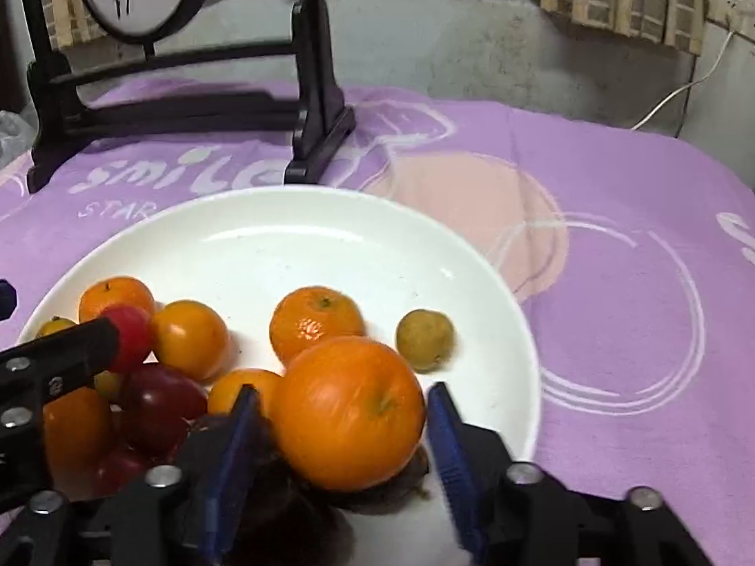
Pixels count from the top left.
Prompt: Could you tell me how far apart the plate at (x=283, y=243) and the dark fruits at (x=283, y=540) really are, in cm? Tell me briefly.
Response: 17.5 cm or so.

Prompt: Edge to edge, how wide is the big orange, in cm? Answer in a sentence.
Response: It's about 3.8 cm across.

Prompt: Which one is farther, camera-wise: the big orange or the plate? Answer in a sentence.
Response: The more distant is the plate.

